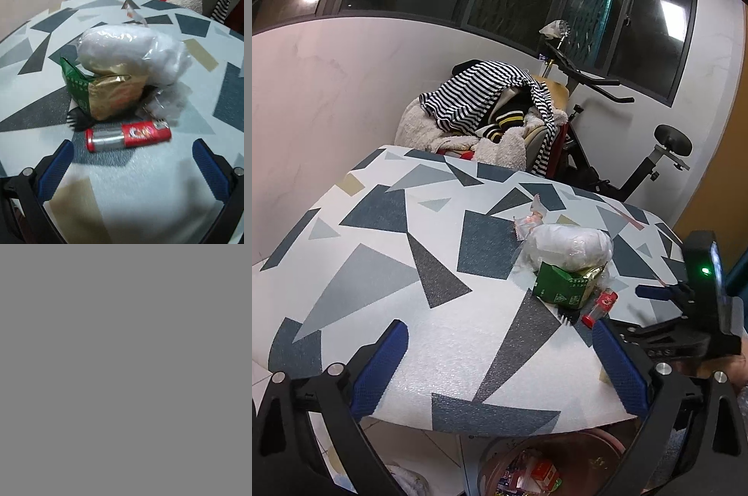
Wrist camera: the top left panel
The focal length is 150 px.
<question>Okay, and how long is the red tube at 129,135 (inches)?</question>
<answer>Somewhere around 3.3 inches.</answer>
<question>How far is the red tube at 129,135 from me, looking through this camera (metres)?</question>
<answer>Looks like 0.138 metres.</answer>
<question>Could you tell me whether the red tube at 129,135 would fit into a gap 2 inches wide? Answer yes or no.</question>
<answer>Yes</answer>
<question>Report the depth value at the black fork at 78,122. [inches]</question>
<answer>6.0 inches from the camera.</answer>
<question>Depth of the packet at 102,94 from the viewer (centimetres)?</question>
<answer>Its depth is about 13.1 centimetres.</answer>
